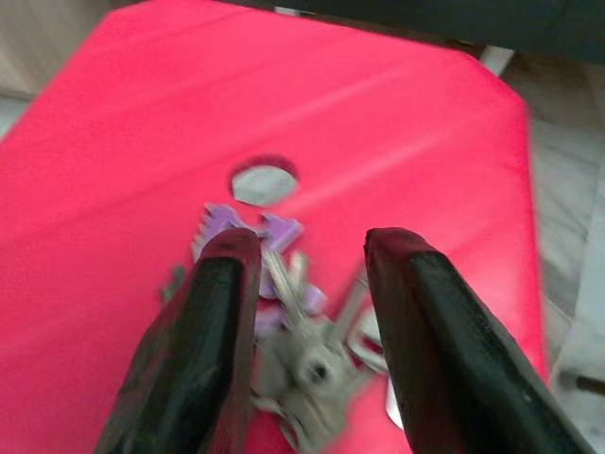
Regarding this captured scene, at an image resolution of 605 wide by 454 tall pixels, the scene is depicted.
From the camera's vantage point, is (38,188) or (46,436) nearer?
(46,436)

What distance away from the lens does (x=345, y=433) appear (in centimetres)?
11.7

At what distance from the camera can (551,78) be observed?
0.86 m

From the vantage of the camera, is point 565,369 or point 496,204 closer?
point 496,204

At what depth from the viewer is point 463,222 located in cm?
15.8

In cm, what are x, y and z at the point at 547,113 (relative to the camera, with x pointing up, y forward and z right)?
(23.1, 82.2, 53.8)

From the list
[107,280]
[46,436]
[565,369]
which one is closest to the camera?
[46,436]

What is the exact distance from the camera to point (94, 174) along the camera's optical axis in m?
0.17

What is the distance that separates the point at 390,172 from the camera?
17.1 cm

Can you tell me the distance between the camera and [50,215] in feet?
0.52

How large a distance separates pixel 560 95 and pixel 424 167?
889 mm

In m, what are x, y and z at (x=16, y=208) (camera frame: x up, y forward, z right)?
(0.005, 0.161, -0.122)

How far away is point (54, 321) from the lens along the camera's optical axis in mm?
136

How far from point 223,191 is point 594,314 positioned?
0.69m

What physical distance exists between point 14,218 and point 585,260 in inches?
31.25

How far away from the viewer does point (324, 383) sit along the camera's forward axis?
11.9cm

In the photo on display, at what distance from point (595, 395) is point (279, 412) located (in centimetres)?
62.9

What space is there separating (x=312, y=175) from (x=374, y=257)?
67 millimetres

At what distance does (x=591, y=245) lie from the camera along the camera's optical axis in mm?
671

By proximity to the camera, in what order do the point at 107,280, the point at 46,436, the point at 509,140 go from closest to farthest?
1. the point at 46,436
2. the point at 107,280
3. the point at 509,140

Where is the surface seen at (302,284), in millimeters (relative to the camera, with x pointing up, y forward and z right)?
(-23, 138, 0)

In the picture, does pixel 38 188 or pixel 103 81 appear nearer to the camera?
pixel 38 188

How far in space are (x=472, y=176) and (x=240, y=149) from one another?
106 mm
